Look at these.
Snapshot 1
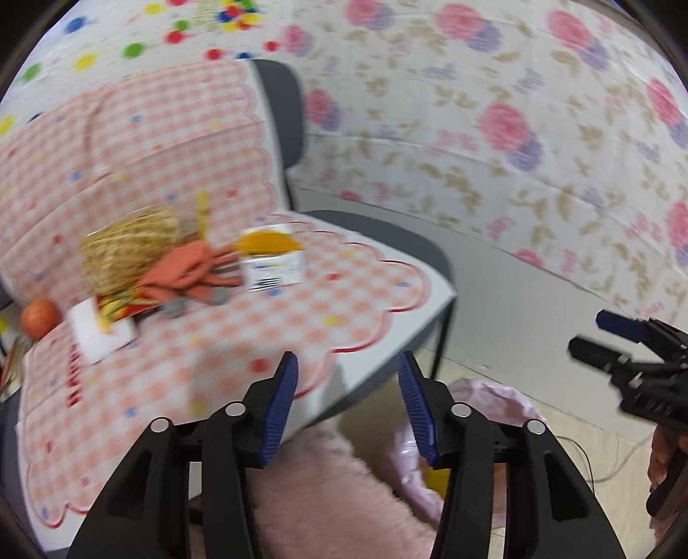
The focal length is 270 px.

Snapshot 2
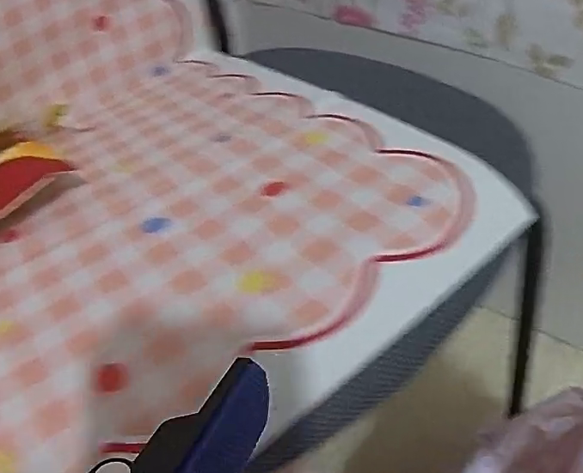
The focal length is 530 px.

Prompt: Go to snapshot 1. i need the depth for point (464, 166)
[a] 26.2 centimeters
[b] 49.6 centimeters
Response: b

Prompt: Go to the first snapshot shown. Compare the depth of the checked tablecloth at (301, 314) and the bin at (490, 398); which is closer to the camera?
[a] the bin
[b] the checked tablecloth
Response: b

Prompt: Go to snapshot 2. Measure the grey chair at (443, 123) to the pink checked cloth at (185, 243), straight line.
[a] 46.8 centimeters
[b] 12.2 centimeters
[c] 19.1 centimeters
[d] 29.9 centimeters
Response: c

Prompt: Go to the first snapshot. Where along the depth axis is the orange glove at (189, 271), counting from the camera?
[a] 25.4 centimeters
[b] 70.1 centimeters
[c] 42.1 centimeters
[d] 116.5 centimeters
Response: a

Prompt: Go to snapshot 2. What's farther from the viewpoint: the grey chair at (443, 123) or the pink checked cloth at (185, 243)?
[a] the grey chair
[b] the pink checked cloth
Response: a

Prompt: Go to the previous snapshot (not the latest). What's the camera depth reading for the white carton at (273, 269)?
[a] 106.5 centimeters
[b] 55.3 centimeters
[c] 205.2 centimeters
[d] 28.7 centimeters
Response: d

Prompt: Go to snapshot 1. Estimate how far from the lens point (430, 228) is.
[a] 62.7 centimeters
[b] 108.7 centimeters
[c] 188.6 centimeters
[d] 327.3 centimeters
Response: a

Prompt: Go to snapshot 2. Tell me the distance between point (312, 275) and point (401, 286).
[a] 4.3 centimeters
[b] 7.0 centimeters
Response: a

